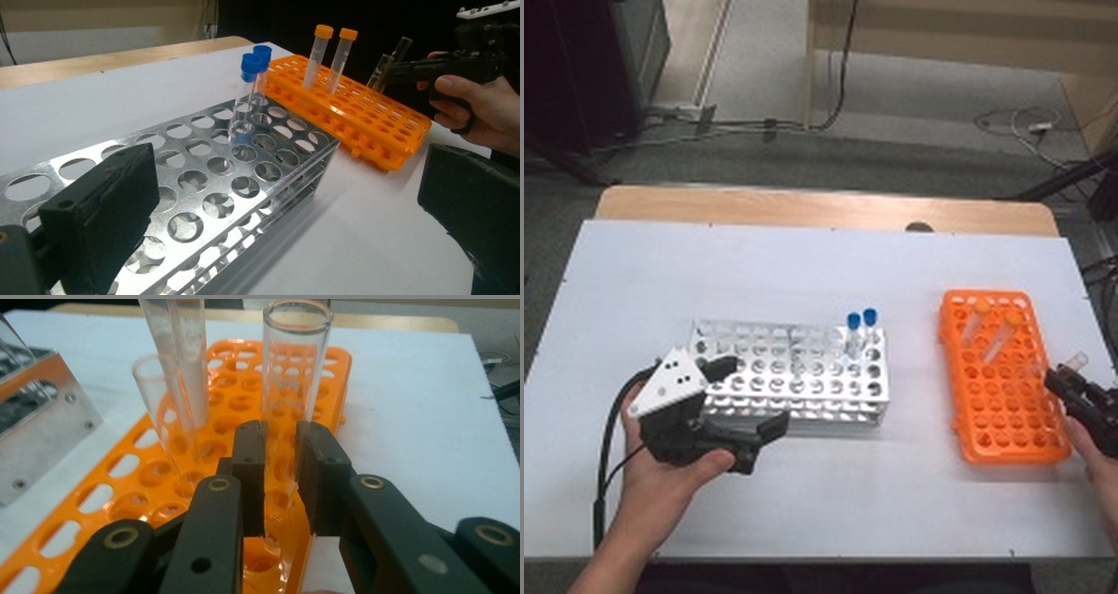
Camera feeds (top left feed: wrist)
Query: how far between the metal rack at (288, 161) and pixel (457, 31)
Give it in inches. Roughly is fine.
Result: Roughly 13 in.
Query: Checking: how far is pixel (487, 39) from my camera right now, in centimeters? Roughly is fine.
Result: About 32 cm.
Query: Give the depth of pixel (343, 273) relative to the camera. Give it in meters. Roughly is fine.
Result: It's about 0.22 m away.
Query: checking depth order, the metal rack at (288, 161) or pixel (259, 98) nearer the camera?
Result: The metal rack at (288, 161) is nearer.
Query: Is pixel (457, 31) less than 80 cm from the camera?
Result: Yes.
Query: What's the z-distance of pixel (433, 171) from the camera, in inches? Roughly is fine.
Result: Its depth is about 3 in.
